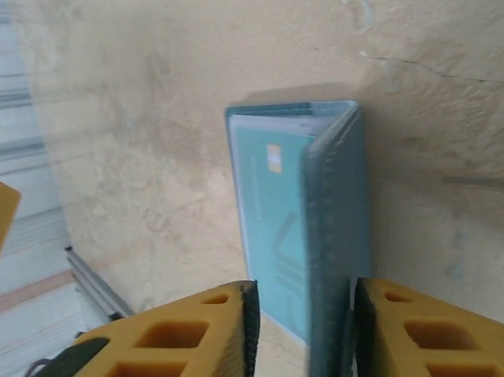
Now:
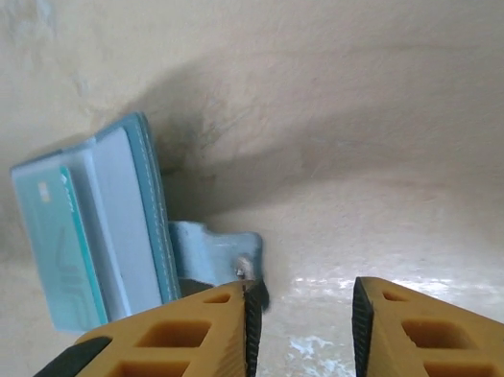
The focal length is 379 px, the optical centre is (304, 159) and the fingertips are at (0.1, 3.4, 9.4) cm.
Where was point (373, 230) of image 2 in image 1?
out of view
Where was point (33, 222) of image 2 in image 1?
[248, 188]
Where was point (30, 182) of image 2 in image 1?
[255, 139]
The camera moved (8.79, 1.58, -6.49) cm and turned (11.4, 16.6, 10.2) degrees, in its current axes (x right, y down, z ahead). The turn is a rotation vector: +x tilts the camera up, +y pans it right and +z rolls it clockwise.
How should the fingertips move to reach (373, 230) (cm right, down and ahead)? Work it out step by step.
Match in image 1: out of view, so can't triangulate
Depth by eye ≈ 13.4 cm
Right of the camera = (x − centre x) × depth ÷ focal length = (373 − 304) × 13.4 ÷ 379 = 2.4 cm
Down from the camera = (y − centre y) × depth ÷ focal length = (230 − 159) × 13.4 ÷ 379 = 2.5 cm
From the fingertips = (right, down, depth) − fingertips = (2.4, 2.5, 13.4) − (0.1, 3.4, 9.4) = (2.3, -0.9, 4.0) cm
Between the fingers? no
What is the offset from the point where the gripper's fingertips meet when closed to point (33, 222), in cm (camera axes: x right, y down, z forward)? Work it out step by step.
Match in image 1: (248, 188)
Lens distortion: small
With the camera's turn undone = (248, 188) rotated by (-11.4, -16.6, -10.2) degrees = (137, 294)
Parallax in x = 137 − 33 = 104 px
Pixels from centre = 137 − 304 = -167 px
Depth = (focal length × move right − pixels from centre × move ahead) ÷ parallax = (379 × 8.79 − (-167) × (-6.49)) ÷ 104 = (3331.41 − 1083.83) ÷ 104 = 2247.58 ÷ 104 = 21.6 cm
Right of the camera ≈ -15.7 cm
Down from the camera ≈ 3.6 cm
From the fingertips = (right, down, depth) − fingertips = (-15.7, 3.6, 21.6) − (0.1, 3.4, 9.4) = (-15.8, 0.2, 12.2) cm
Between the fingers? no
